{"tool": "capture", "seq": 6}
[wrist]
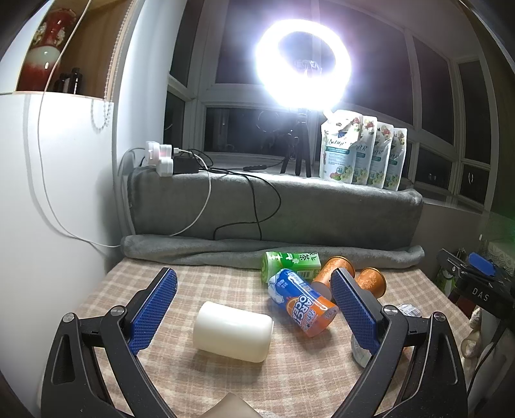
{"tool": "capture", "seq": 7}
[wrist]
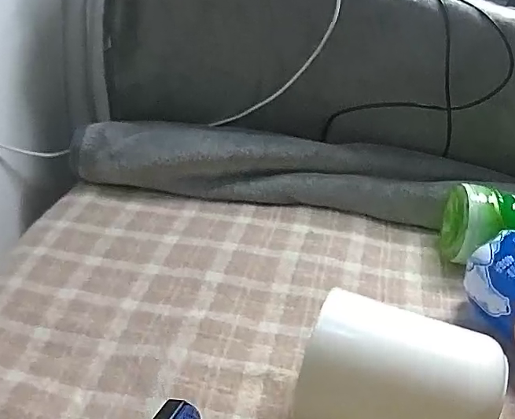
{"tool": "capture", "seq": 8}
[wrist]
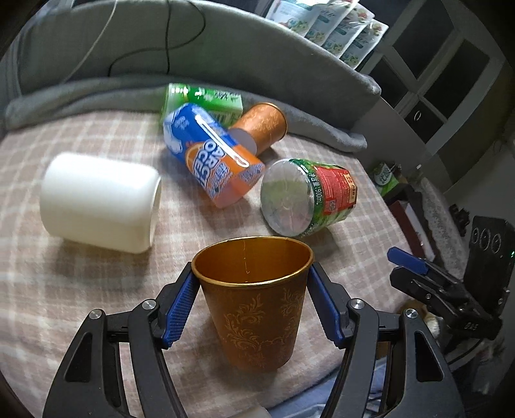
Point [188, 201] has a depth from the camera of 210 millimetres.
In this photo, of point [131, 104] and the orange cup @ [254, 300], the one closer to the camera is the orange cup @ [254, 300].
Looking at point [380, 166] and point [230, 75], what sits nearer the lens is point [230, 75].
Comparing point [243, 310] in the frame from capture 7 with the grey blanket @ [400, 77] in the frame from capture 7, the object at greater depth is the grey blanket @ [400, 77] in the frame from capture 7.
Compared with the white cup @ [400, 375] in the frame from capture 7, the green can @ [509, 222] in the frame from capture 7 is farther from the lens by 135 millimetres.
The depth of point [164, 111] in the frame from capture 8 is 231 millimetres.
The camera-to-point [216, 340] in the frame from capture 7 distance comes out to 299 millimetres.
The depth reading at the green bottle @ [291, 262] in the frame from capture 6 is 386 millimetres.
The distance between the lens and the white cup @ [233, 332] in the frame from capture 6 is 211 millimetres.
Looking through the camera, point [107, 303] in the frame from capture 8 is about 119 millimetres away.
